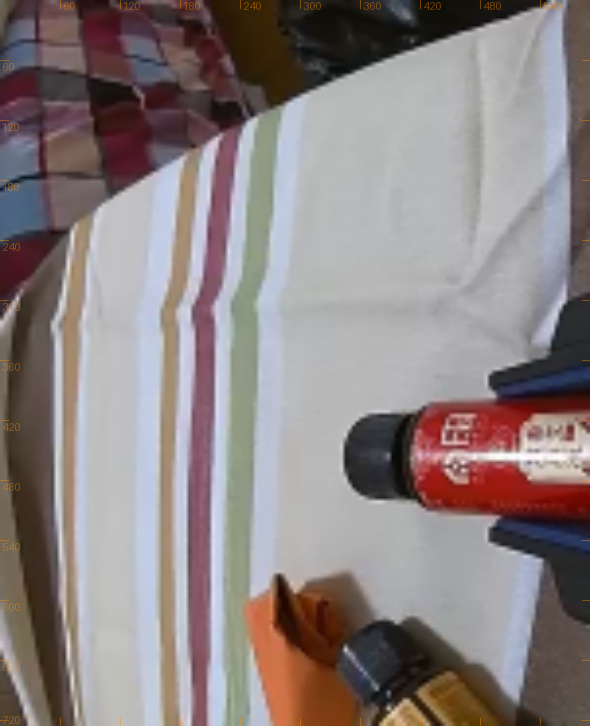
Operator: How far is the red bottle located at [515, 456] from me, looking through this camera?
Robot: The depth of the red bottle located at [515, 456] is 10.2 cm.
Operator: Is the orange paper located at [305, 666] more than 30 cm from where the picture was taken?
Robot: No
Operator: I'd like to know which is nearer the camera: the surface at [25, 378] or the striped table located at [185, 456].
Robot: Of the surface at [25, 378] and the striped table located at [185, 456], the shallower in depth is the striped table located at [185, 456].
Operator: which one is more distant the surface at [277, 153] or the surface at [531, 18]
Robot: Of the surface at [277, 153] and the surface at [531, 18], the camera is farther from the surface at [277, 153].
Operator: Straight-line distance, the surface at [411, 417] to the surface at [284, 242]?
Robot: The real-world distance between the surface at [411, 417] and the surface at [284, 242] is approximately 7.4 cm.
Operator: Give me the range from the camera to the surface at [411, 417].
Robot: In camera coordinates, the surface at [411, 417] has a depth of 12.6 cm.
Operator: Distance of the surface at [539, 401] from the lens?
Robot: From the viewpoint of this photo, the surface at [539, 401] is 10.5 cm away.
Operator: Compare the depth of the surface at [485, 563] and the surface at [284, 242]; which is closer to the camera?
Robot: For the surface at [485, 563] versus the surface at [284, 242], closer to the camera is the surface at [485, 563].
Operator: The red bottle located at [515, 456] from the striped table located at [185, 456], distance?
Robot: The estimated distance from the striped table located at [185, 456] to the red bottle located at [515, 456] is 13.0 cm.
